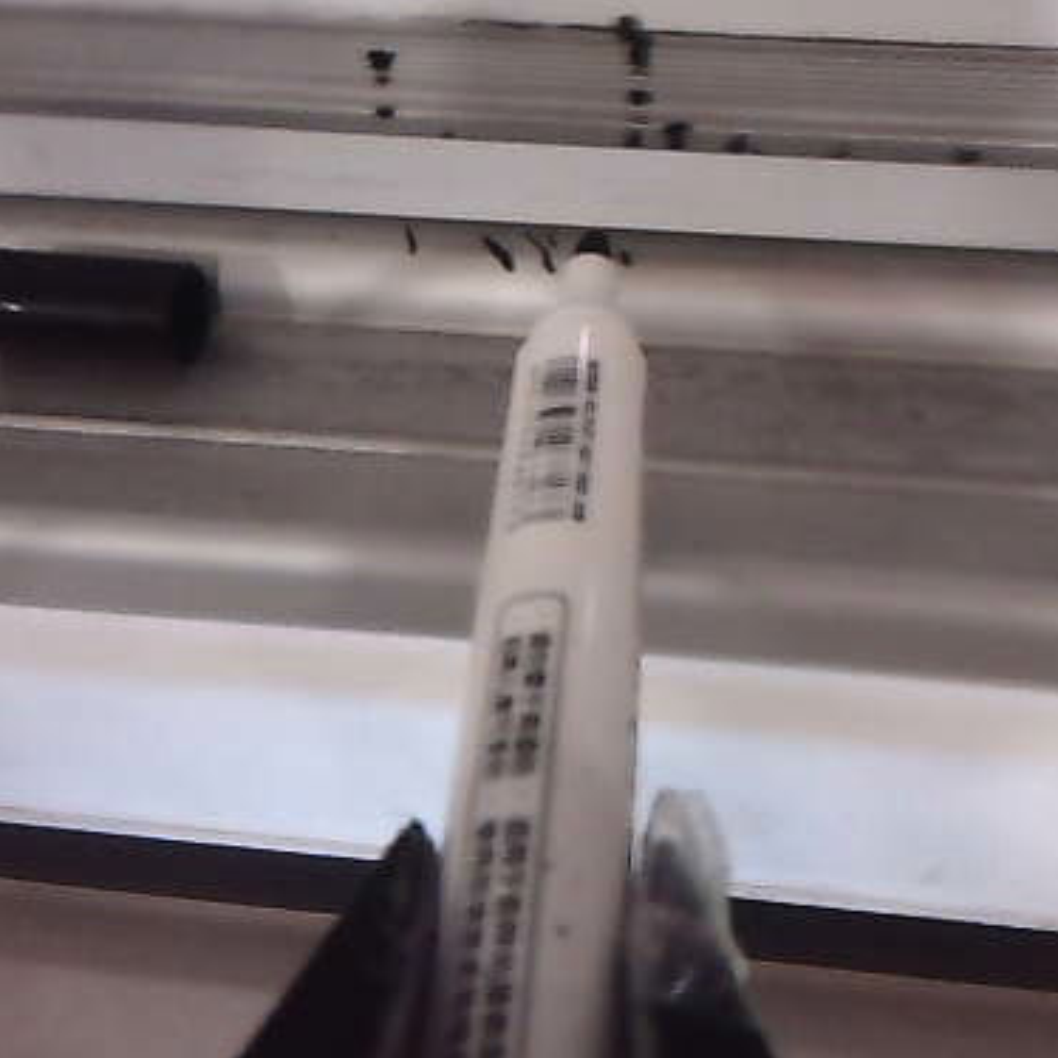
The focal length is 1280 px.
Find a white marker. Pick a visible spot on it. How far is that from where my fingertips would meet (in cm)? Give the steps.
Where the fingertips would meet: at (521, 878), depth ≈ 9.6 cm
White marker: at (541, 818), depth ≈ 9.3 cm
Ahead = object depth - fingertip depth = 9.3 - 9.6 = -0.3 cm
Right of the fingertips ≈ 0.2 cm
Down from the fingertips ≈ -0.5 cm
Total distance = sqrt(ahead^2 + right^2 + down^2) = sqrt((-0.3)^2 + 0.2^2 + (-0.5)^2) = 0.6 cm
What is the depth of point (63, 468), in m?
0.17
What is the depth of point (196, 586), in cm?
16.0
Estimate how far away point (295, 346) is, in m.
0.19
